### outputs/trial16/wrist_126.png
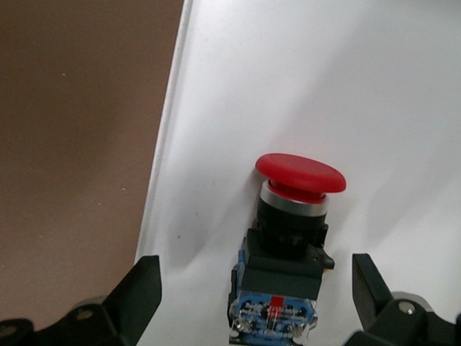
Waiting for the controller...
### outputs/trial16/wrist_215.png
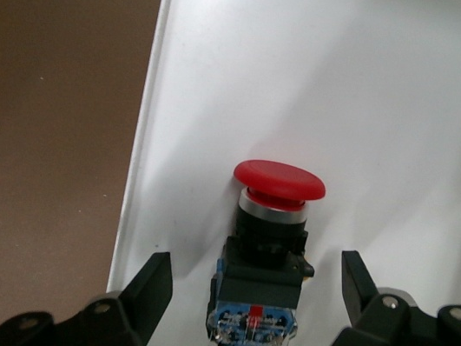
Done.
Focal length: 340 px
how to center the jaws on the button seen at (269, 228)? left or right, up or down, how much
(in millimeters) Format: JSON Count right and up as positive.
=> {"right_mm": 7, "up_mm": 29}
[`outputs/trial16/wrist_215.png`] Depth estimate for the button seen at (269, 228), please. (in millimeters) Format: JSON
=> {"answer_mm": 129}
